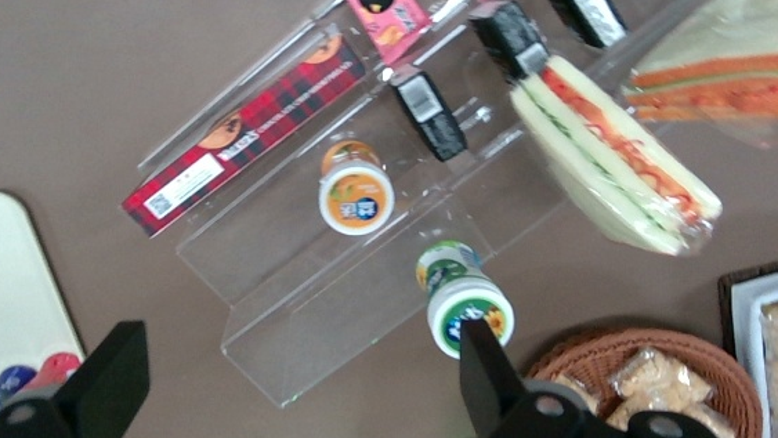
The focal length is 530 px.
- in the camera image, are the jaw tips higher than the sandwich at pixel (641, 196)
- No
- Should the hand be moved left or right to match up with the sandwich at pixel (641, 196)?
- Right
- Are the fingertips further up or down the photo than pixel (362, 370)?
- Up
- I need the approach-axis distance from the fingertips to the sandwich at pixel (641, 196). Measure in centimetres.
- 17.6 centimetres
